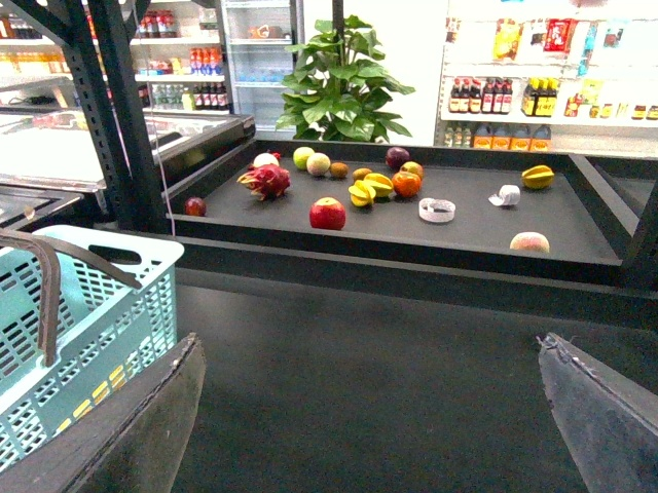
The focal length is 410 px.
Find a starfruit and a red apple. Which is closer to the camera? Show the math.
Starfruit: at (538, 177), depth: about 128.8 cm
Red apple: at (327, 215), depth: about 106.0 cm
Compare the depths: 106.0 < 128.8
Closer to the camera: red apple
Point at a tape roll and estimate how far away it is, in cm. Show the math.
Pixel: (435, 211)
Edges: (419, 210), (454, 210)
Size in pixels = 454 - 419 = 35 px
Real size: about 9.5 cm
Depth = focal length * real size / size in pixels = 410 * 9.5 / 35 = 111.3 cm
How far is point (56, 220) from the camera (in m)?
0.920
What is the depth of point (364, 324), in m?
0.744
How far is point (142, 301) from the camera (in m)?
0.529
